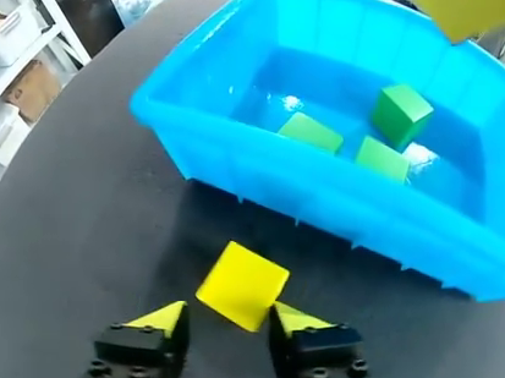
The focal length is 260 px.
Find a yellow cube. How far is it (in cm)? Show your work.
Location: (245, 283)
Edges: (213, 267), (271, 303)
Apparent span = √((271 - 213)² + (303 - 267)²) = 68 px
True span ≈ 2.9 cm
Distance from the camera = focal length × true span / apparent span = 260 × 2.9 / 68 = 11.1 cm
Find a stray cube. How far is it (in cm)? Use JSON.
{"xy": [378, 157], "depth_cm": 11.1}
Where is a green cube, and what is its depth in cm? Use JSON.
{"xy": [305, 129], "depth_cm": 12.4}
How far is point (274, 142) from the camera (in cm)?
7.9
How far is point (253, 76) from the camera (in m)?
0.176
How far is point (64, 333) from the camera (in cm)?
13.5
